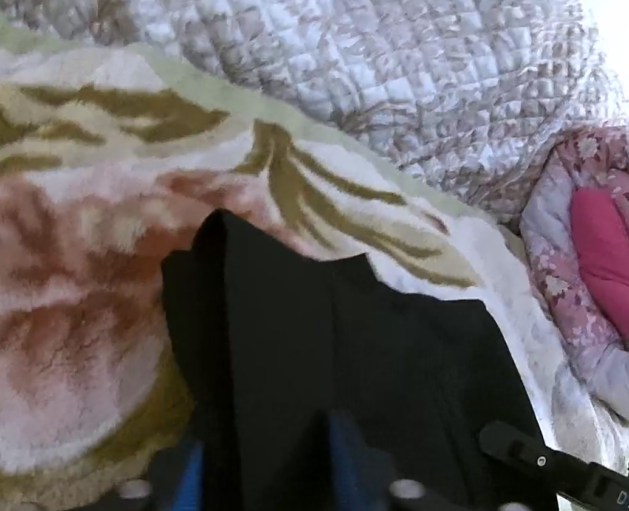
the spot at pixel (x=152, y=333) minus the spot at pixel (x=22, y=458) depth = 7 centimeters
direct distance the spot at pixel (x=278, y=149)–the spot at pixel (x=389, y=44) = 24 centimeters
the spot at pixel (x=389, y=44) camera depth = 41 centimeters
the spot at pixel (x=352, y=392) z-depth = 15 centimeters
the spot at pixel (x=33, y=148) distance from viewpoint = 15 centimeters
